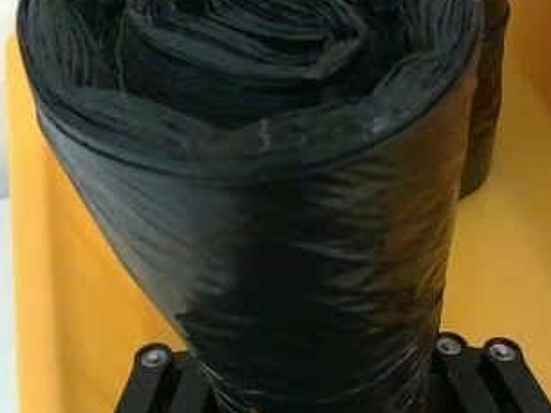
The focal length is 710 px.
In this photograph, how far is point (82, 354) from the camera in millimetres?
157

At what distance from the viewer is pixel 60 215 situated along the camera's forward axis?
6.86 inches

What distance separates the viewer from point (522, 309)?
8.57 inches

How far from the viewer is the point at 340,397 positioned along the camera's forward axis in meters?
0.103

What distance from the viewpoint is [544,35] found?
0.242m

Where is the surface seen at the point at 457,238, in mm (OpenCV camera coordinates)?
(62, 11, 238)

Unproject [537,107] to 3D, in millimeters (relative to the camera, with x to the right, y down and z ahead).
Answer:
(97, -37, 261)

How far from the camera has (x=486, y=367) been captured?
0.143 meters

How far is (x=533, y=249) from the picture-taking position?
0.229 m

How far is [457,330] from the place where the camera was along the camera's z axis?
0.217 m

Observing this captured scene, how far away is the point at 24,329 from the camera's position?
5.91 inches

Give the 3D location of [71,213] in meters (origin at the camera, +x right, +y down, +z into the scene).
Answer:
(-0.051, 0.002, 0.181)
